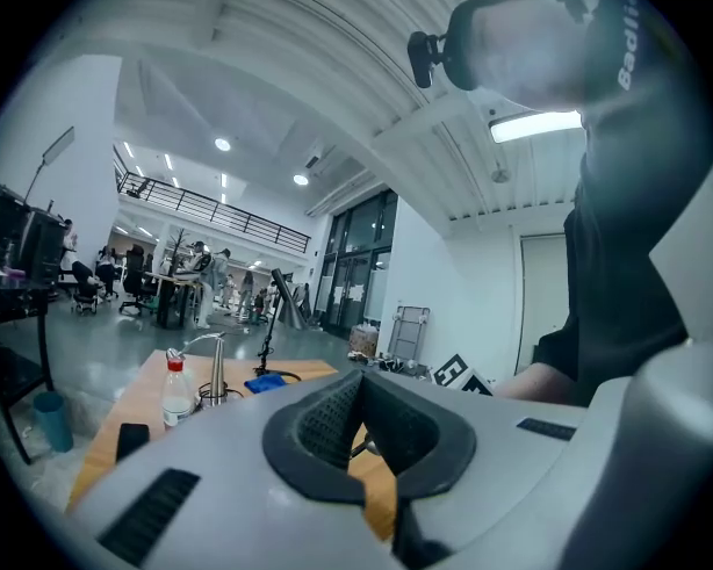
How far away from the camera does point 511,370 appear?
166.5 cm

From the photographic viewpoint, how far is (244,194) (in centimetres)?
448.5

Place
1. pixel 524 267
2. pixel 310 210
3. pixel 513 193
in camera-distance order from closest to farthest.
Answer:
pixel 513 193, pixel 524 267, pixel 310 210

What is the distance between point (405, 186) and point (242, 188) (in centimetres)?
501.4

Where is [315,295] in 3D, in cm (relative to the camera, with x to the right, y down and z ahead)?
(-129.5, 32.6, 542.0)

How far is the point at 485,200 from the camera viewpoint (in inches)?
77.04

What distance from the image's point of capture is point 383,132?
140.0cm

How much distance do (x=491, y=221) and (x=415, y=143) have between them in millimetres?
1679

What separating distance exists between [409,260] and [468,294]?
1.26m

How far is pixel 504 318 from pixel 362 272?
10.404ft

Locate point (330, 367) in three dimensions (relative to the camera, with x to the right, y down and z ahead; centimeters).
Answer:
(-17.1, 53.3, 106.4)

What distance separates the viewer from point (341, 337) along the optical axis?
438.5 cm

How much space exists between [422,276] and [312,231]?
4.31 m

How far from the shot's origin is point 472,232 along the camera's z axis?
2.47 m

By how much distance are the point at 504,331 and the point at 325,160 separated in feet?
16.65

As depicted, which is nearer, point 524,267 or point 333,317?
point 524,267

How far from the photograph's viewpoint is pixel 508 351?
176.6 centimetres

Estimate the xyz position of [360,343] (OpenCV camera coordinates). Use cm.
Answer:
(7.9, 118.0, 344.5)

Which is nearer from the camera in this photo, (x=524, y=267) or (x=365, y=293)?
(x=524, y=267)

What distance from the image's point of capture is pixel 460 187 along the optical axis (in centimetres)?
189.7

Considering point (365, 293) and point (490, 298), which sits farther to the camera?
point (365, 293)

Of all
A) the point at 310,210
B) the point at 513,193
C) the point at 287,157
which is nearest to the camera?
the point at 513,193

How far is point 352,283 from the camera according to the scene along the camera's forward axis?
4563mm
